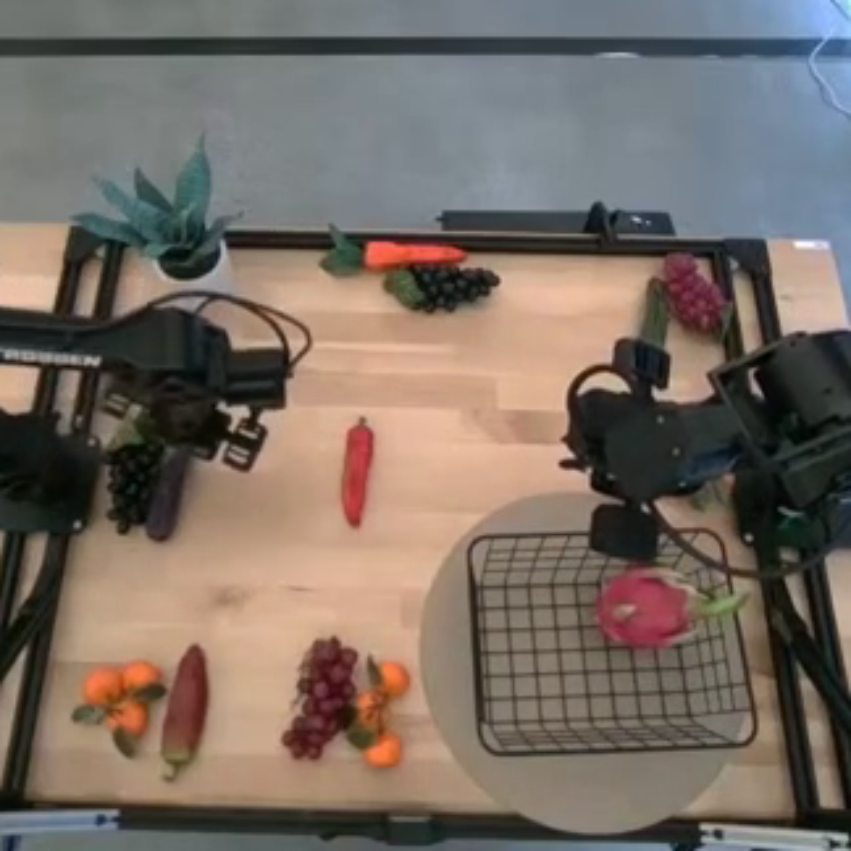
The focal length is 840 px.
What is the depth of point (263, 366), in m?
0.821
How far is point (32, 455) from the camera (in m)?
0.896
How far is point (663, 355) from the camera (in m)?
0.717
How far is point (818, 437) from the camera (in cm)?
55.1
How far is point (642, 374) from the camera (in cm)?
69.9
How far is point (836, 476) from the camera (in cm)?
87.6
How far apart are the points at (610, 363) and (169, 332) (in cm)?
39.0
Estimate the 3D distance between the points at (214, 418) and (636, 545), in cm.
48.3
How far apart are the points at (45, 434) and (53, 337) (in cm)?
25.4
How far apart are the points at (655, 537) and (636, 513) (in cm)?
2.8
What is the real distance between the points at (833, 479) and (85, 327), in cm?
76.0
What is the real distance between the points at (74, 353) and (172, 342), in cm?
8.2
